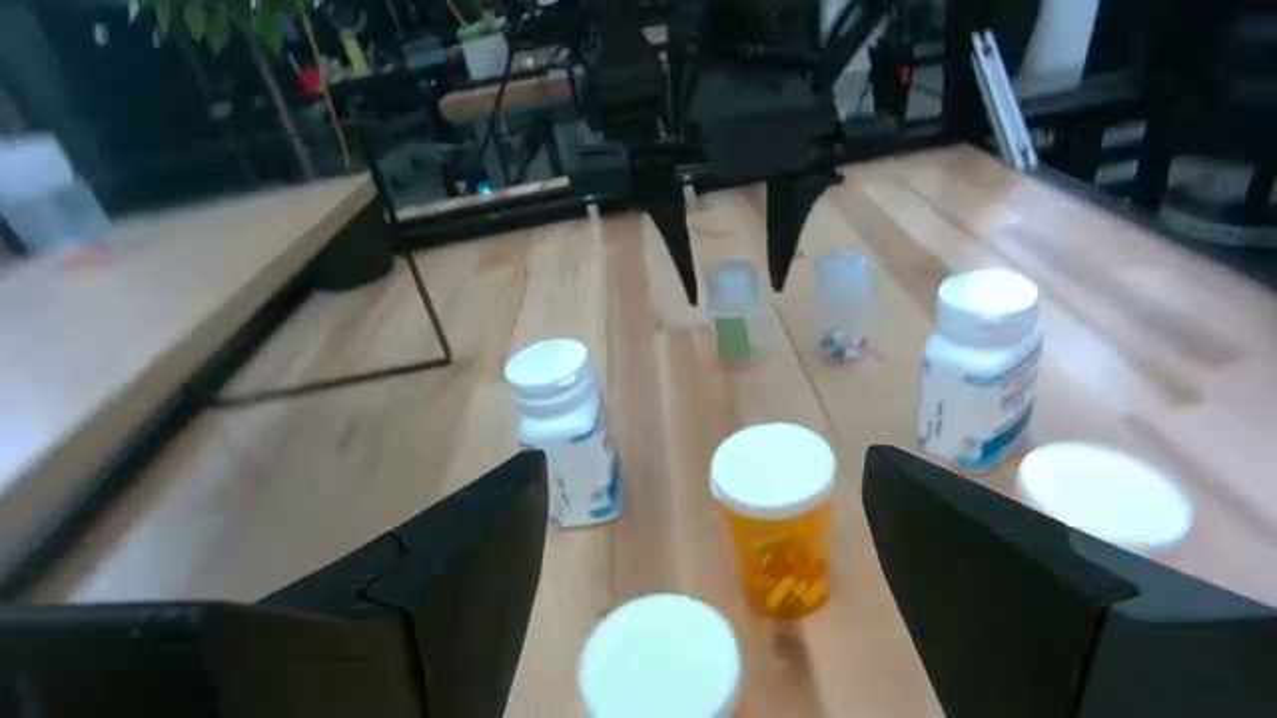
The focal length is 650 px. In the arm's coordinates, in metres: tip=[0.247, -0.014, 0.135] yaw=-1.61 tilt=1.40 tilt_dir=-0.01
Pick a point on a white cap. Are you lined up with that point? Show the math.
White cap: pixel (659, 669)
Spot straight below the gripper: below the picture
Error right in the picture ≈ -0.020 m
Error up in the picture ≈ 0.023 m
Picture right, in the arm's axes = (cos(yaw), sin(yaw)) = (cos(-1.61), sin(-1.61)) = (-0.039, -0.999)
Picture up, in the arm's axes = (-sin(yaw), cos(yaw)) = (0.999, -0.039)
Move = error right · picture right + error up · picture up = -0.020 · (-0.039, -0.999) + 0.023 · (0.999, -0.039) = (0.024, 0.019) m
New position = tip + move = (0.247, -0.014) + (0.024, 0.019) = (0.271, 0.005) m
Length of the move = √(0.024² + 0.019²) = 0.031 m
Lined up (within 0.02 m)? 0.031 ≥ 0.02, so no
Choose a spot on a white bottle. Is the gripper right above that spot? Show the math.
White bottle: pixel (982, 352)
Spot straight below the gripper: below the picture
Error right in the picture ≈ 0.120 m
Error up in the picture ≈ 0.152 m
Picture right, in the arm's axes = (cos(yaw), sin(yaw)) = (cos(-1.61), sin(-1.61)) = (-0.039, -0.999)
Picture up, in the arm's axes = (-sin(yaw), cos(yaw)) = (0.999, -0.039)
Move = error right · picture right + error up · picture up = 0.120 · (-0.039, -0.999) + 0.152 · (0.999, -0.039) = (0.147, -0.126) m
New position = tip + move = (0.247, -0.014) + (0.147, -0.126) = (0.394, -0.140) m
Length of the move = √(0.147² + (-0.126)²) = 0.194 m
Lined up (within 0.02 m)? 0.194 ≥ 0.02, so no
